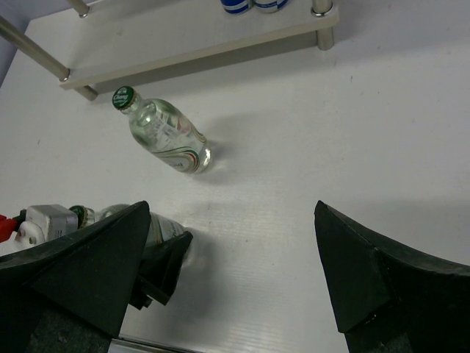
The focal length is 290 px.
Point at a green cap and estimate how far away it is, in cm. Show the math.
Pixel: (123, 97)
Edges: (114, 106), (132, 88)
Size in the image = sqrt((132 - 114)^2 + (106 - 88)^2) = 25 px
Actual size: about 2.7 cm
Distance from the camera = focal length * actual size / size in the image = 290 * 2.7 / 25 = 31.3 cm
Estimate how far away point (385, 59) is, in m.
0.40
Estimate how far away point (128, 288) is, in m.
0.12
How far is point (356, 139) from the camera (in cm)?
37.3
